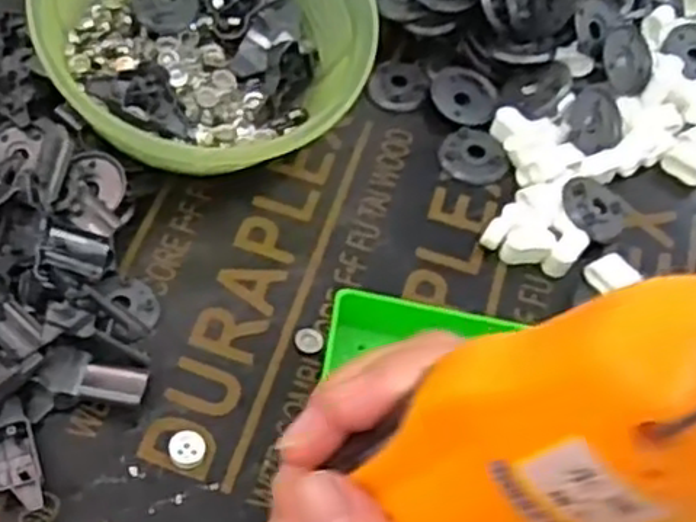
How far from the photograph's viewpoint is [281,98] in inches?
20.79

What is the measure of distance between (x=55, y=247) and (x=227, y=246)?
3.92 inches

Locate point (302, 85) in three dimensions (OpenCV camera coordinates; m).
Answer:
(-0.033, -0.105, 0.538)

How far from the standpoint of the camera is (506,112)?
562 mm

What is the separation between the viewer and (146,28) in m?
0.527

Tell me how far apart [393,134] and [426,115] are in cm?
3.1

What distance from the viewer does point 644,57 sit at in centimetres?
59.2

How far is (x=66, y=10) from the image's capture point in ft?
1.645

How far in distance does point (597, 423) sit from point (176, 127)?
0.386 meters

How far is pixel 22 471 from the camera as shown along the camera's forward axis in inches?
14.54

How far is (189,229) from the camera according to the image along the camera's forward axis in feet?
1.597

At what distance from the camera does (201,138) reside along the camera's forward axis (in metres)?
0.502

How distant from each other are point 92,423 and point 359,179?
223mm

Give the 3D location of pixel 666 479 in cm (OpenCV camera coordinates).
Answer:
(4.5, 3.3, 13.5)

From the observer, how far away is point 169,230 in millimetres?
484

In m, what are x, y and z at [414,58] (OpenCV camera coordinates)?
(0.035, -0.128, 0.594)
